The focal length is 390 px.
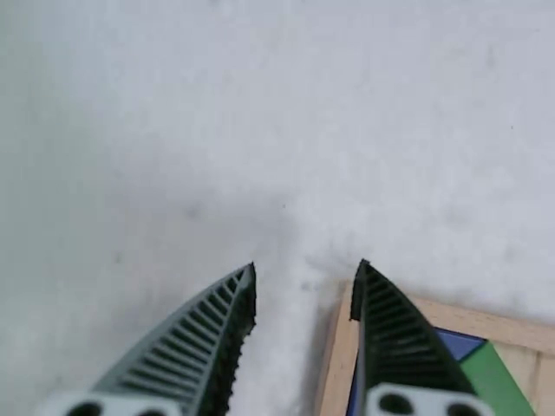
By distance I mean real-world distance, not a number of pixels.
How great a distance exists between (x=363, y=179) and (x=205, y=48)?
81mm

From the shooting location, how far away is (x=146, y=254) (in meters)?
0.144

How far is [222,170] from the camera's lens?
15.0cm

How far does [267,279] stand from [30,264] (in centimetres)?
8.4

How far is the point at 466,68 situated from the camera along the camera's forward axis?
0.166 metres

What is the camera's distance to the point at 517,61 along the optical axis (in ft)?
0.555

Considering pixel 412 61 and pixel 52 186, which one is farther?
pixel 412 61

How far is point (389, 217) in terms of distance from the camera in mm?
156

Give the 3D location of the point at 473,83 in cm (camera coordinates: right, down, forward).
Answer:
(8.3, -5.3, 16.6)

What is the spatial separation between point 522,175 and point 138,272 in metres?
0.159

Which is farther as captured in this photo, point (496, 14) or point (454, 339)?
point (496, 14)

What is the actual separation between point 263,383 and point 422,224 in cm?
8.7

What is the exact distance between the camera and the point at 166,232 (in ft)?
0.476

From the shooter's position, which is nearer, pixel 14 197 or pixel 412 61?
pixel 14 197

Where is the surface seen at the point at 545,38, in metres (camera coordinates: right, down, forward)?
(0.118, -0.076, 0.172)

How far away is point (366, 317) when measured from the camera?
99mm

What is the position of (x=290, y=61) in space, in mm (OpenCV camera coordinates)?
(5, -60, 157)

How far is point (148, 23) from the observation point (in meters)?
0.152

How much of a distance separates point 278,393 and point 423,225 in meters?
0.085

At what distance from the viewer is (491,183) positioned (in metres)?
0.162
